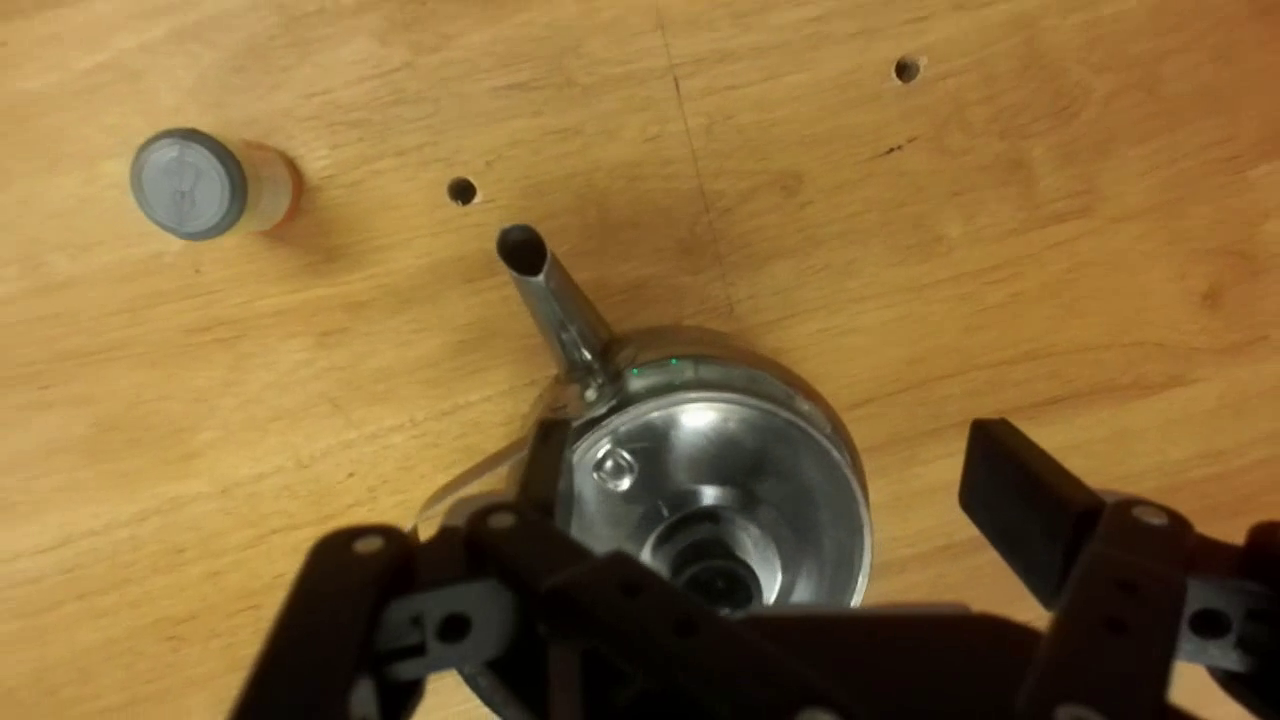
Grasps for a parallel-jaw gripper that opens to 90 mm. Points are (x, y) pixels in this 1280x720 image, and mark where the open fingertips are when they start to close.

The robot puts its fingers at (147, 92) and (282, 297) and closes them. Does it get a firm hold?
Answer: Yes

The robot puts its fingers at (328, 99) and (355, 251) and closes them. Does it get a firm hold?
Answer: No

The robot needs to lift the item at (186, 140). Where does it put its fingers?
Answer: [[231, 101], [239, 274]]

